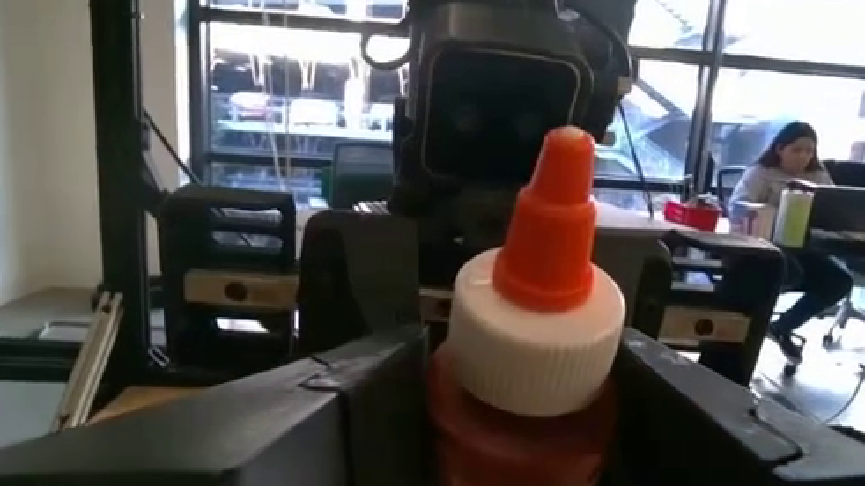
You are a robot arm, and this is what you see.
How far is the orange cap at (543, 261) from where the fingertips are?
around 3.0 cm
